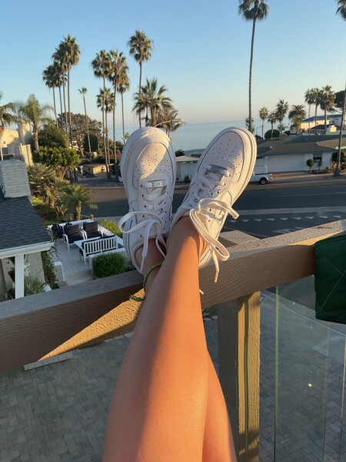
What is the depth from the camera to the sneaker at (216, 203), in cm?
70.8
